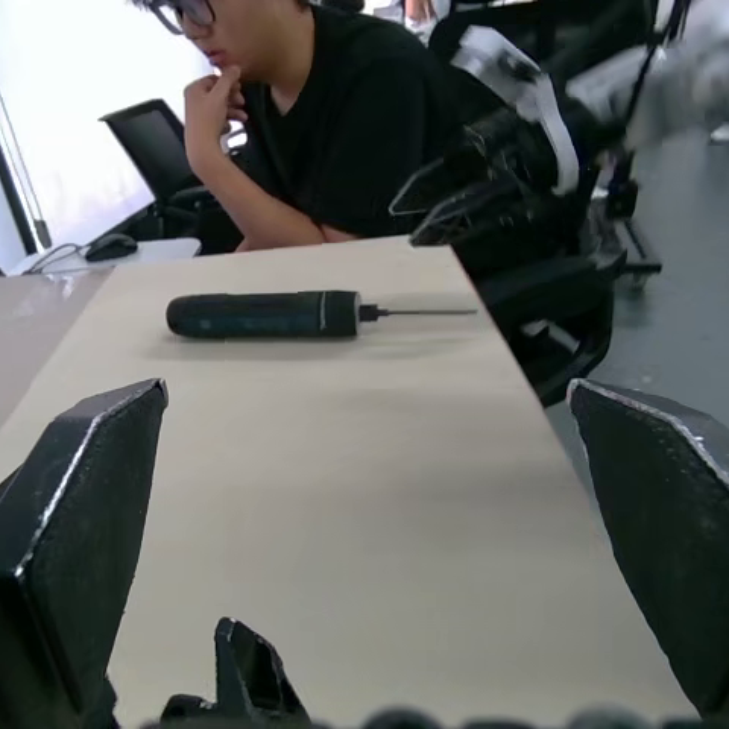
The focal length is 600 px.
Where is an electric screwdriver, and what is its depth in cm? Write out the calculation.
Pixel: (307, 315)
Endpoints: (167, 316), (476, 312)
Span in pixels = sqrt((476 - 167)^2 + (316 - 312)^2) = 309 px
Actual span: about 26.8 cm
Distance = focal length * actual span / span in pixels = 600 * 26.8 / 309 = 52.0 cm
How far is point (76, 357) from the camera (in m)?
0.528
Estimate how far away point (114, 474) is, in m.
0.077
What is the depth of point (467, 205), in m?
0.423
